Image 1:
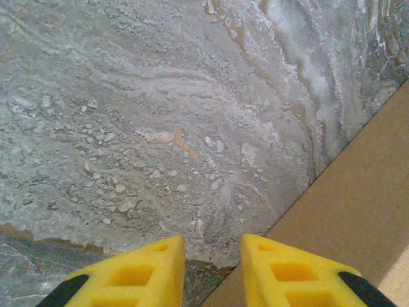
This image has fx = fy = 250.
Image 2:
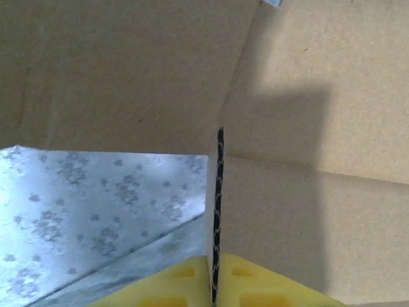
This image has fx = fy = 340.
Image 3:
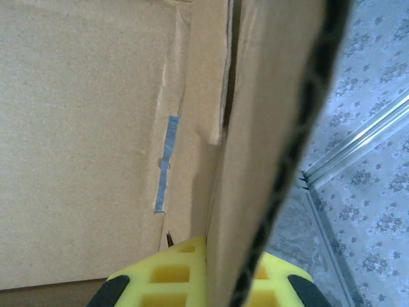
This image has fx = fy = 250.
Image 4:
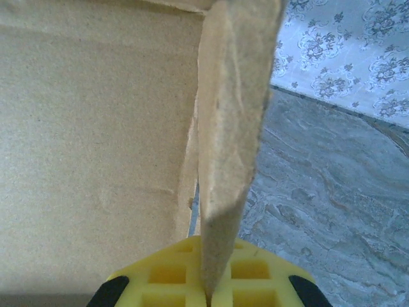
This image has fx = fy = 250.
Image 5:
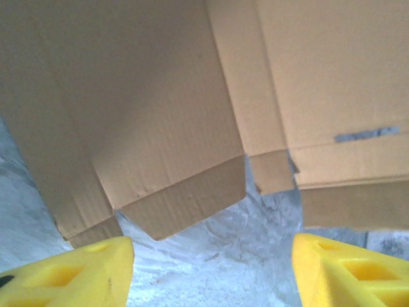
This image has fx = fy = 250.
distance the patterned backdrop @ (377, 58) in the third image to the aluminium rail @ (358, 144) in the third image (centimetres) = 20.8
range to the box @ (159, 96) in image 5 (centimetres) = 27.5
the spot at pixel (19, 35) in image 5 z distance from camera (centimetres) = 20.0
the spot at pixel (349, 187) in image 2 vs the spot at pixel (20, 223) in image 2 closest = spot at pixel (349, 187) in image 2
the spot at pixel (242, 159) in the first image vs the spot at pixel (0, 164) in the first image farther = spot at pixel (242, 159) in the first image
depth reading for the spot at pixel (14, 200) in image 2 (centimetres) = 42.2
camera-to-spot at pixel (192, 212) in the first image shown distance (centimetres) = 10.9
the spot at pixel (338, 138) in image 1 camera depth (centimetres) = 13.8
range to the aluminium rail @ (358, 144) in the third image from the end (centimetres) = 59.3
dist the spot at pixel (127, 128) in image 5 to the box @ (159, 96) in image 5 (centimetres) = 5.2
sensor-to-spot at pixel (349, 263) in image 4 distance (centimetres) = 33.0
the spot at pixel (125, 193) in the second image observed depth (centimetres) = 49.7
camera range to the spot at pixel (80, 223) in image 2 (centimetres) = 47.5
